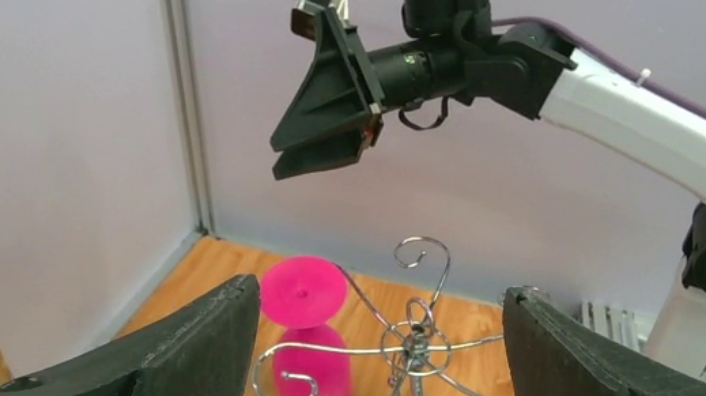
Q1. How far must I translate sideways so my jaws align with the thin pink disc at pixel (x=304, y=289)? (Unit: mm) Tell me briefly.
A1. About 67 mm left.

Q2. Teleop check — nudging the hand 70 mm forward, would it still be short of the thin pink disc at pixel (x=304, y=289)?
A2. yes

